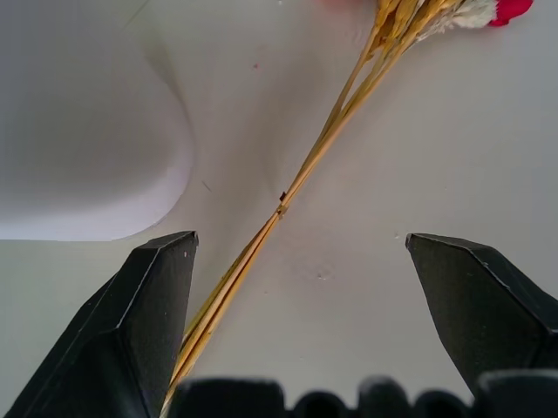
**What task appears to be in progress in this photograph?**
Picking up dried stems

**How far is the point at [175, 155] from me, looking through this camera? No need to be exact. Tell me briefly.**
Approximately 0.14 metres.

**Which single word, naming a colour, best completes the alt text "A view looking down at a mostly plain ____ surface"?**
White

**Any idea how far the point at [175, 155] is from the point at [209, 315]? No need to be exact. Tell me briefly.**
I get 0.06 metres.

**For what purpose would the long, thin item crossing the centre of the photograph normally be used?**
Decoration

**For this image, determine the depth of the yellow-orange stalk @ [301, 179]. No need to be exact. Tell me briefly.**
0.14 metres.

